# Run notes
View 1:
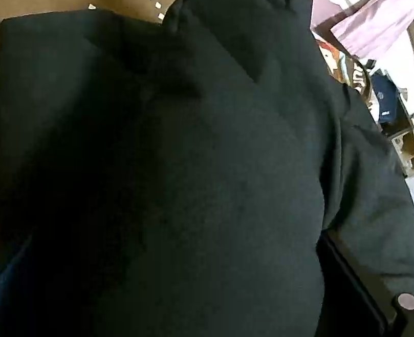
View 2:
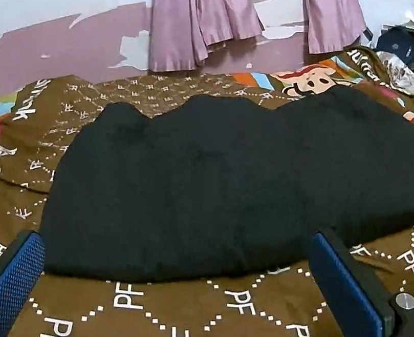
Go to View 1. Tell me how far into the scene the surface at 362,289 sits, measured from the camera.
8.1 centimeters.

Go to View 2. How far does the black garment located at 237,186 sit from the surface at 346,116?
23.2 centimeters.

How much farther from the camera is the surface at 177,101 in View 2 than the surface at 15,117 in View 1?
80.4 centimeters.

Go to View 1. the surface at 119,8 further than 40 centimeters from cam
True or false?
False.

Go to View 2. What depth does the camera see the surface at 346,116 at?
41.1 centimeters.

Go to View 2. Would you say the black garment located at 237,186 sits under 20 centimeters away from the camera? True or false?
False.

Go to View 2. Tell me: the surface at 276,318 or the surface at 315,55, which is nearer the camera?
The surface at 276,318.

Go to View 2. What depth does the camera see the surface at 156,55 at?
117.8 centimeters.

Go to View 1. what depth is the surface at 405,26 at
112.9 centimeters.

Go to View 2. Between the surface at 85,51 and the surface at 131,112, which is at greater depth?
The surface at 85,51.

